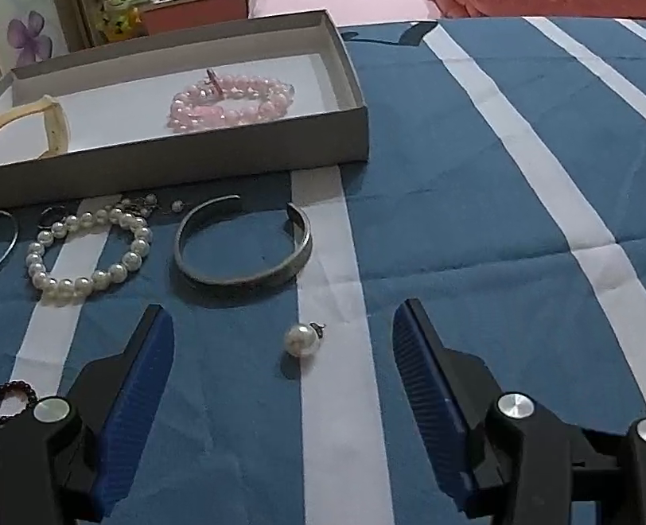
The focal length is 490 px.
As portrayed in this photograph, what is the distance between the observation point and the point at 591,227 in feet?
0.72

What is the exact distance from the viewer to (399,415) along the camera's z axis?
0.548 ft

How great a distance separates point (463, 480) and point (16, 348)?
0.20 metres

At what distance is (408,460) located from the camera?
0.15m

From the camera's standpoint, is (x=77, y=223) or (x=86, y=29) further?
(x=86, y=29)

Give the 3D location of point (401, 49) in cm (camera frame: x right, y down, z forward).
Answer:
(7.1, -18.3, 39.7)

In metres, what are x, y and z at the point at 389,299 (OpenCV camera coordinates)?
(0.028, 0.016, 0.205)

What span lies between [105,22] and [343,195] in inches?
84.77

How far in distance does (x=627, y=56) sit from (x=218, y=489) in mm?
469

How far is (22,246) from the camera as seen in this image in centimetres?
24.8

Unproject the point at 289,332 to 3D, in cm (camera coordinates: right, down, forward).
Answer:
(-1.3, 2.7, 18.7)

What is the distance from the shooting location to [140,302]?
0.21 meters

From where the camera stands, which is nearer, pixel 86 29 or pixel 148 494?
pixel 148 494

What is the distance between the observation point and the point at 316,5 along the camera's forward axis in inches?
56.37

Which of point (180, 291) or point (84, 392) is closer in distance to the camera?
point (84, 392)

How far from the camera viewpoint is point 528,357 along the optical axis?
17.7 centimetres

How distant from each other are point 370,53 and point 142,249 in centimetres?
27.0

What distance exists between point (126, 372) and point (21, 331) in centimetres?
15.4

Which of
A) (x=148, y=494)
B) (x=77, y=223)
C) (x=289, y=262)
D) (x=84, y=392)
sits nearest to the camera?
(x=84, y=392)

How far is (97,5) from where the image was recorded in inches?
72.69

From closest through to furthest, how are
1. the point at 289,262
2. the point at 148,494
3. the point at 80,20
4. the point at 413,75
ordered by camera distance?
the point at 148,494 → the point at 289,262 → the point at 413,75 → the point at 80,20

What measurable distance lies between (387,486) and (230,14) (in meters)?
1.99

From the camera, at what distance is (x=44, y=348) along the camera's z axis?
0.642 feet
